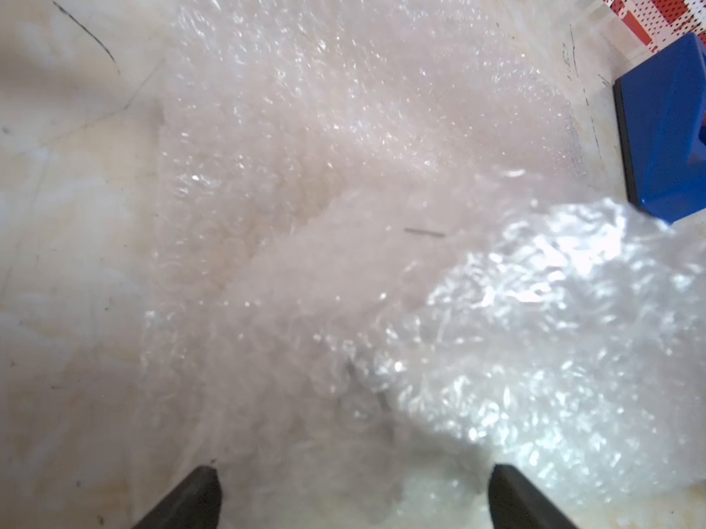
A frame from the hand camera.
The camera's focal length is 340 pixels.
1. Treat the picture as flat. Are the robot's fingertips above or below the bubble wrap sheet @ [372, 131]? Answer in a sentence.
In the picture, the robot's fingertips are below the bubble wrap sheet @ [372, 131].
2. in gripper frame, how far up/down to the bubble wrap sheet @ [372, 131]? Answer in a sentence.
For the arm to point straight at the bubble wrap sheet @ [372, 131], its up/down shift in the tool frame is 7.7 centimeters up.
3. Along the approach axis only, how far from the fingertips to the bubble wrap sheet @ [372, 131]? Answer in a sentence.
Depth-wise, along the approach, the bubble wrap sheet @ [372, 131] lies in front of the fingers by 12.8 centimeters.
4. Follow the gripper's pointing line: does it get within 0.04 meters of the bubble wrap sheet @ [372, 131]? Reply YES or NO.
NO
